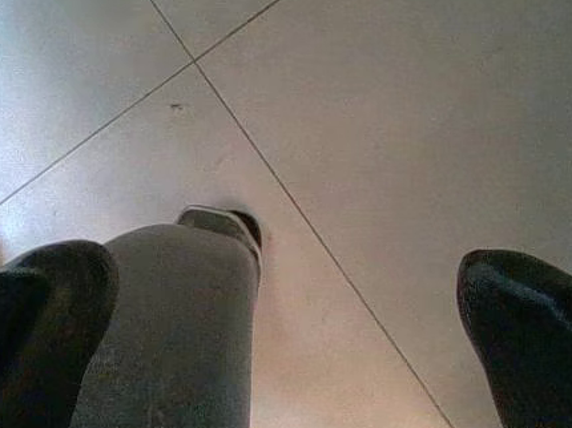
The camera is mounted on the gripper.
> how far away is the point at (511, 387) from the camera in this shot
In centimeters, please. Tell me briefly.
Along the camera's viewing axis, the point at (511, 387) is 8 centimeters out.
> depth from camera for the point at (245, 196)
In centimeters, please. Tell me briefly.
The distance between the lens and the point at (245, 196) is 61 centimeters.
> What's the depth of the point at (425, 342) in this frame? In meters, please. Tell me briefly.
In camera coordinates, the point at (425, 342) has a depth of 0.65 meters.
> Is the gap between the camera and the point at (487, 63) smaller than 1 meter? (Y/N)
Y
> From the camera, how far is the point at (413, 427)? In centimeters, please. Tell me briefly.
The point at (413, 427) lies at roughly 64 centimeters from the camera.
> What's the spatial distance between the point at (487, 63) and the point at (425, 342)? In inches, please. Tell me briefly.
The estimated distance from the point at (425, 342) to the point at (487, 63) is 13 inches.
